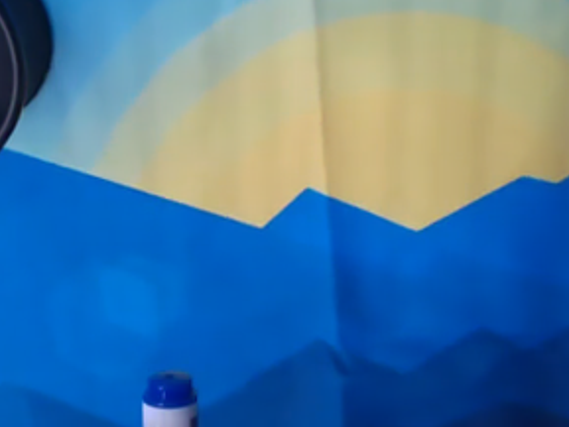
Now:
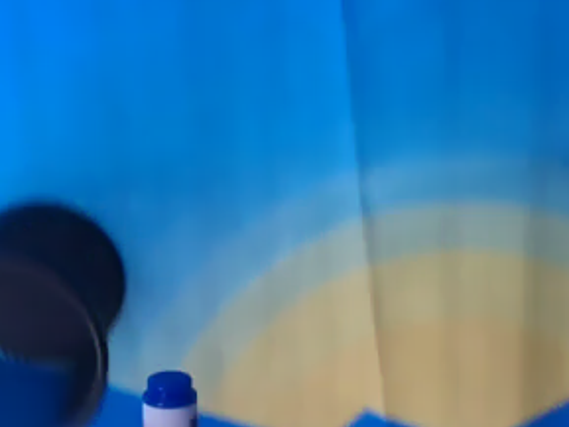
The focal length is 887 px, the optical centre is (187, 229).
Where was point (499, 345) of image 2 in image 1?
[448, 114]
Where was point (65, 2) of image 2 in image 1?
out of view
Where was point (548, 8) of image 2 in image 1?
out of view
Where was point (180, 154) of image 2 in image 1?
out of view
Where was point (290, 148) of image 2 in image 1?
out of view
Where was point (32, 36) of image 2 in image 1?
out of view
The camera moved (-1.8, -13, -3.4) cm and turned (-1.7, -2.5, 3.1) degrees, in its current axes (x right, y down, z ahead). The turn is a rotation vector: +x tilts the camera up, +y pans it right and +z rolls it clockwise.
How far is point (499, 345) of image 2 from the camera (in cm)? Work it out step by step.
In image 1: (448, 114)
Lens distortion: small
Corrected for the turn = (448, 114) rotated by (1.7, 2.5, -3.1) degrees = (484, 70)
Parallax in y = 70 - 345 = -275 px
Pixels from centre = 70 - 229 = -159 px
Depth = (focal length * move down - pixels from centre * move ahead) / parallax = (887 * (-13) - (-159) * (-3.4)) / (-275) = (-11531 - 540.6) / (-275) = -12071.6 / (-275) = 43.9 cm
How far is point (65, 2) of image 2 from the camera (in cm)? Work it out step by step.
In image 1: out of view, so can't triangulate
Depth by eye: about 40.2 cm
